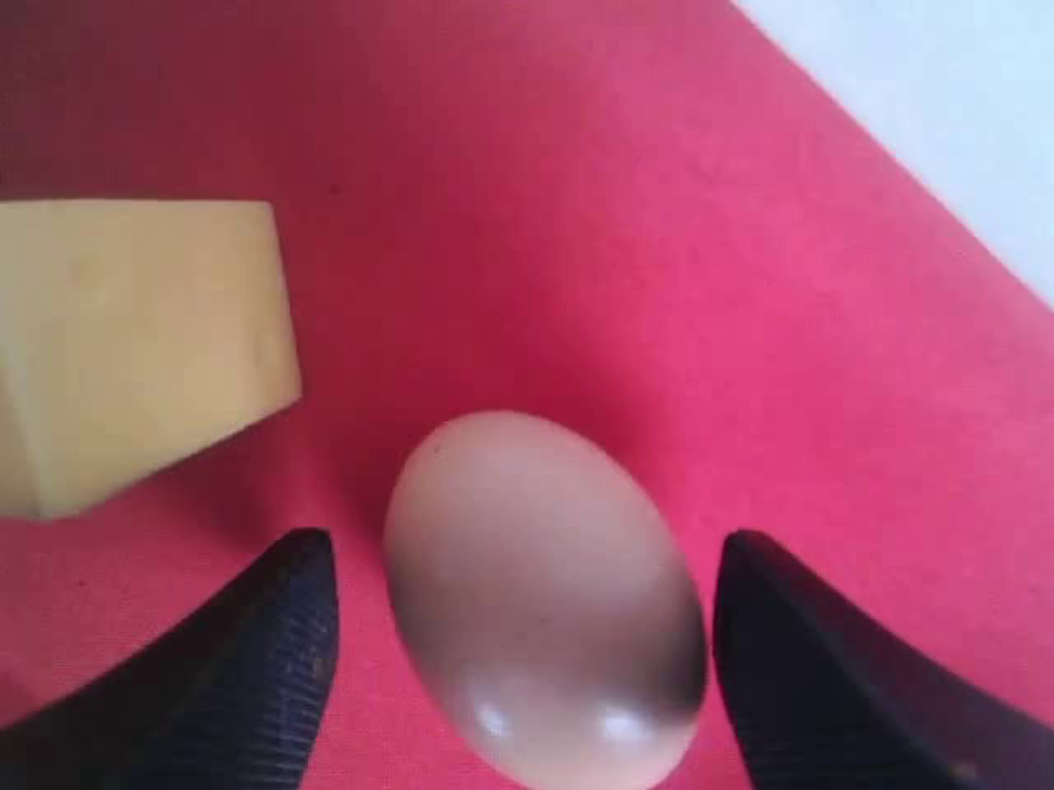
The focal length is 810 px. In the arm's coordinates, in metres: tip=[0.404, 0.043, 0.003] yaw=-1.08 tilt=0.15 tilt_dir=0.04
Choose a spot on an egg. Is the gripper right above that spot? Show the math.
Egg: at (544, 594)
Going straight down, the gripper lands at: (533, 591)
Gap right in the image ≈ -0.001 m
Gap up in the image ≈ 0.009 m
Image right, in the arm's axes = (cos(yaw), sin(yaw)) = (cos(-1.08), sin(-1.08)) = (0.471, -0.882)
Image up, in the arm's axes = (-sin(yaw), cos(yaw)) = (0.882, 0.471)
Move = gap right · image right + gap up · image up = -0.001 · (0.471, -0.882) + 0.009 · (0.882, 0.471) = (0.007, 0.005) m
New position = tip + move = (0.404, 0.043) + (0.007, 0.005) = (0.411, 0.048) m
Length of the move = √(0.007² + 0.005²) = 0.009 m
Lined up (within 0.02 m)? 0.009 < 0.02, so yes
